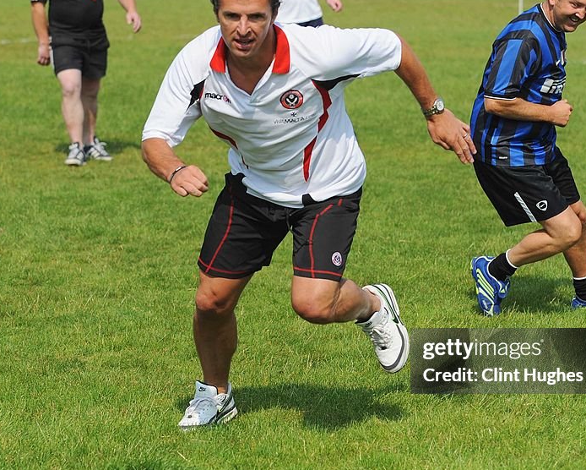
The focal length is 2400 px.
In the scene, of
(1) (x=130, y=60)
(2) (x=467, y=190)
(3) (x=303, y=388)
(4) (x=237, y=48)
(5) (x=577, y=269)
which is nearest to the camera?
(4) (x=237, y=48)

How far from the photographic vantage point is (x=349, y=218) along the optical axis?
1171 centimetres

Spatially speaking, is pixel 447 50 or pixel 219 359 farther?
pixel 447 50

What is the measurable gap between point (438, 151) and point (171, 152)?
53.5ft

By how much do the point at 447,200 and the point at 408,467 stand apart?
11571 millimetres

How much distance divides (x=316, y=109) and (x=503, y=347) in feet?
11.1

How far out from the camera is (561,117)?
14350 millimetres

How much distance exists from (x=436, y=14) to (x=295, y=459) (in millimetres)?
50612

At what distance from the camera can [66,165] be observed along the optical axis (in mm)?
25523

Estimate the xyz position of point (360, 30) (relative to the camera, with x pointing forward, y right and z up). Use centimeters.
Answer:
(1145, 32, 98)

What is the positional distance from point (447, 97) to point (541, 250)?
61.3ft

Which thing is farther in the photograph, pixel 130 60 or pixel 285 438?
pixel 130 60

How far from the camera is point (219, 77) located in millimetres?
10884

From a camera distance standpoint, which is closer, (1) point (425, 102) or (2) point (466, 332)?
(1) point (425, 102)

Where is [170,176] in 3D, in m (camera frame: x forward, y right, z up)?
(10.54, -0.54, 0.26)

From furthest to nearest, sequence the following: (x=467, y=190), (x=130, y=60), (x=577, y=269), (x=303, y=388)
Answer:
(x=130, y=60) → (x=467, y=190) → (x=577, y=269) → (x=303, y=388)

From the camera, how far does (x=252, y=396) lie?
12.9 meters

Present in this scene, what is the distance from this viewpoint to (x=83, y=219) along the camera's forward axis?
20.8 m

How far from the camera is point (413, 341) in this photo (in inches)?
563

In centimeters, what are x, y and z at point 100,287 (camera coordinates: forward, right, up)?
(1688, -136, -37)

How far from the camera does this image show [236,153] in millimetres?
11843

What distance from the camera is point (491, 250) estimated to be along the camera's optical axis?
18.8m

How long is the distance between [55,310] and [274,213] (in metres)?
4.50
